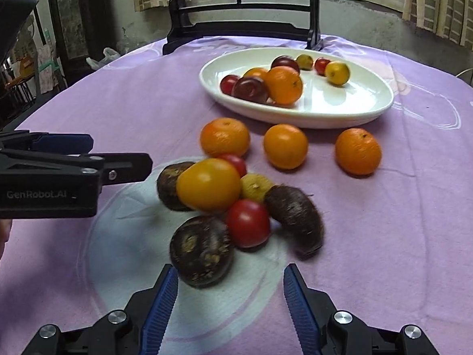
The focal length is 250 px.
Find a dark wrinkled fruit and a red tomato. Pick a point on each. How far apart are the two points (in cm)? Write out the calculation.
Dark wrinkled fruit: at (202, 249), depth ≈ 13.6 cm
Red tomato: at (246, 218), depth ≈ 14.8 cm
Difference across the image ≈ 3.0 cm
Depth difference = 14.8 − 13.6 = 1.2 cm
Distance = √(difference across the image² + depth difference²) = √(3.0² + 1.2²) = 3.2 cm
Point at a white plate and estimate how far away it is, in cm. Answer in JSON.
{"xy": [325, 105], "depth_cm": 26.8}
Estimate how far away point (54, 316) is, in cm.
13.4
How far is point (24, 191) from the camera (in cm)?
7.3
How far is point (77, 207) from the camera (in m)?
0.09
